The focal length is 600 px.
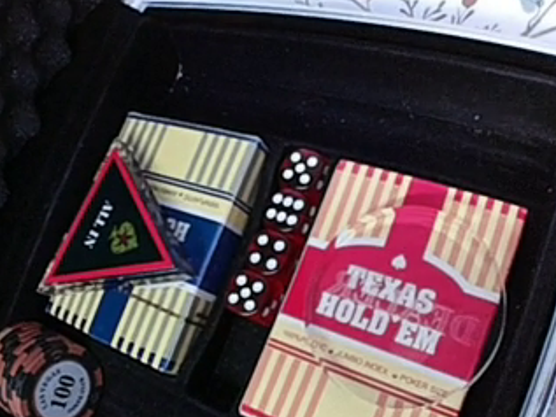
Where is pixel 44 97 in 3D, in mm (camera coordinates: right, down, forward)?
(-103, -51, 250)

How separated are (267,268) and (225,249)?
0.018 m

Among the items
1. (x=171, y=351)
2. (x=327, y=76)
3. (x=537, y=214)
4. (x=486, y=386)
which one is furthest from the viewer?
(x=327, y=76)

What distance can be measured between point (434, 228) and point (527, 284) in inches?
1.29

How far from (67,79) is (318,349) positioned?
0.162 meters

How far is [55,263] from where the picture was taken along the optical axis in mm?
221

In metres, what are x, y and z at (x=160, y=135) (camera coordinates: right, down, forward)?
(-0.047, -0.029, 0.235)

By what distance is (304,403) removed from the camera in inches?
6.94

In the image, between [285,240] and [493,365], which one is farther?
[285,240]

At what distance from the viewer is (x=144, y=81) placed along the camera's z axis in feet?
0.851

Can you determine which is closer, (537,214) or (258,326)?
(537,214)

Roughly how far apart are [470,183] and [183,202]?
0.341 ft

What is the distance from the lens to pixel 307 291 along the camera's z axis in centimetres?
18.8

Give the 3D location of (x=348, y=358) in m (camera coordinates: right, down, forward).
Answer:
(0.021, 0.044, 0.174)

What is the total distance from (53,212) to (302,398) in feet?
0.417

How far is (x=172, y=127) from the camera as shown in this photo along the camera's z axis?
0.768ft

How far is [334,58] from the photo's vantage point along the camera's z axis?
0.227 metres

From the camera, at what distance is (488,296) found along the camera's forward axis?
0.536 feet

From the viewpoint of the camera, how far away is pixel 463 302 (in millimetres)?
166

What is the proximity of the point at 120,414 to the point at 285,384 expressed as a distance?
0.277ft

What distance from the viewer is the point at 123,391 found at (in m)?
0.227

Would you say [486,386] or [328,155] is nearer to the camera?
[486,386]

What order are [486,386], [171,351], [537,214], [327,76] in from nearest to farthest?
[486,386], [537,214], [171,351], [327,76]
